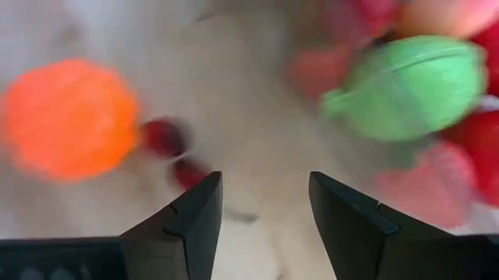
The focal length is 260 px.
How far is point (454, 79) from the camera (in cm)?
10.8
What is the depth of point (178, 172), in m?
0.139
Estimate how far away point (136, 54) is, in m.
0.137
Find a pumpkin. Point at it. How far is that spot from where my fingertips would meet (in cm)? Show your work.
Where the fingertips would meet: at (273, 182), depth ≈ 10.9 cm
Pumpkin: at (70, 117), depth ≈ 10.1 cm
Ahead = object depth - fingertip depth = 10.1 - 10.9 = -0.8 cm
Right of the fingertips ≈ -8.1 cm
Down from the fingertips ≈ -2.7 cm
Straight-line distance = sqrt(ahead^2 + right^2 + down^2) = sqrt((-0.8)^2 + (-8.1)^2 + (-2.7)^2) = 8.6 cm
